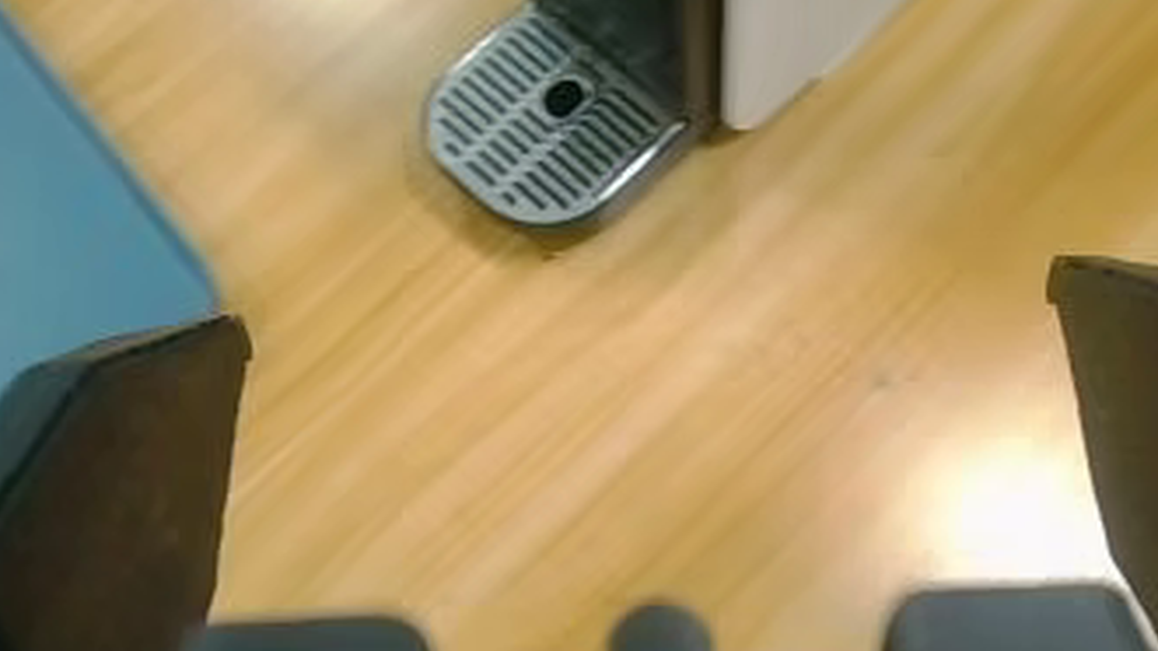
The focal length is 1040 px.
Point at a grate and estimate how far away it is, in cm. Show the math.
Location: (537, 124)
Edge pixels: (486, 206), (603, 57)
Size in the image = √((603 − 486)² + (206 − 57)²) = 189 px
Actual size ≈ 7.5 cm
Distance = focal length × actual size / size in the image = 1040 × 7.5 / 189 = 41.3 cm
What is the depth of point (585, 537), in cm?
36.2
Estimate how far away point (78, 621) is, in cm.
8.6
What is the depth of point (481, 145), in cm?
38.6
